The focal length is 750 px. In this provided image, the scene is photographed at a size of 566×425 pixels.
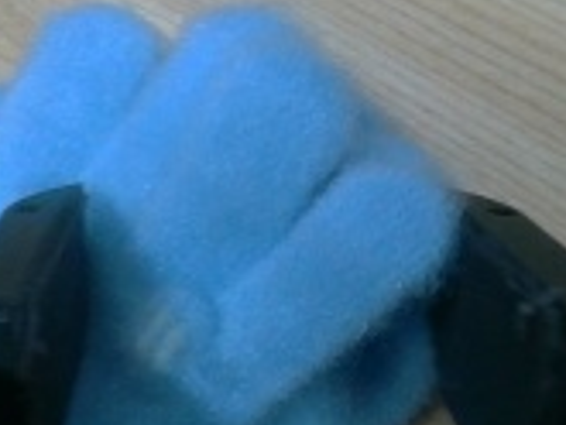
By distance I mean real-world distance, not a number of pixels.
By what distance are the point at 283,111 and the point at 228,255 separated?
0.056ft

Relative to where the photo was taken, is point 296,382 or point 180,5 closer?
point 296,382

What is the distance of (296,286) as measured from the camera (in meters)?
0.081

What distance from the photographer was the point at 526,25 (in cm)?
13.3

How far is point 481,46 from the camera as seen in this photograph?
5.19 inches

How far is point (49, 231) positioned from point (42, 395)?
19mm

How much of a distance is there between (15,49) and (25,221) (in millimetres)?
65

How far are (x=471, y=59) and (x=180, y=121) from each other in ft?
0.205

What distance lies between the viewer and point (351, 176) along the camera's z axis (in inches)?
3.30

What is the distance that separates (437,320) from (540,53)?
0.063 metres

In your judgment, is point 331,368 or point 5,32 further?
point 5,32

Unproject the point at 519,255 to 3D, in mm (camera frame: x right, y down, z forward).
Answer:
(23, 4, 79)

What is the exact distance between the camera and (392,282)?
82mm

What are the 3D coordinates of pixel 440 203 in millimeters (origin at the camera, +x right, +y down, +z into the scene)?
(17, -1, 84)

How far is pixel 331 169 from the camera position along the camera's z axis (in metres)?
0.084

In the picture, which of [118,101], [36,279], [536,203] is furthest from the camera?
[536,203]

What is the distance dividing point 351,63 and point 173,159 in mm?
55

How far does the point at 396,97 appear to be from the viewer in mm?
128

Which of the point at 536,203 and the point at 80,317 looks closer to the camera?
the point at 80,317

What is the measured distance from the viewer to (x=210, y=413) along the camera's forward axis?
7.8cm

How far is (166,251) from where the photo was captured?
0.082 meters

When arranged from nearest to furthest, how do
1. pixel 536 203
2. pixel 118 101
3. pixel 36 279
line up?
1. pixel 36 279
2. pixel 118 101
3. pixel 536 203

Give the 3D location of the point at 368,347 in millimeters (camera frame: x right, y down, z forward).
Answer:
(9, 15, 86)
